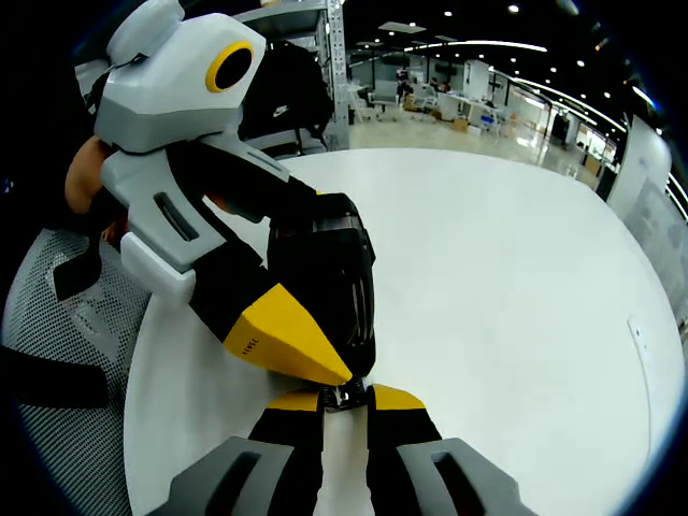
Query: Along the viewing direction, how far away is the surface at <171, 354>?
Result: about 0.142 m
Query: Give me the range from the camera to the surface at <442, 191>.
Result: about 0.270 m
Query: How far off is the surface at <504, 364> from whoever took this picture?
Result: about 0.127 m
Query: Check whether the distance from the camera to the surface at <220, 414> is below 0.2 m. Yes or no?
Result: yes
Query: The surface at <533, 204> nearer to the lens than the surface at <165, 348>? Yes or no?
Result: no
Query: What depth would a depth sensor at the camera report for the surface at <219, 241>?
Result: about 0.077 m
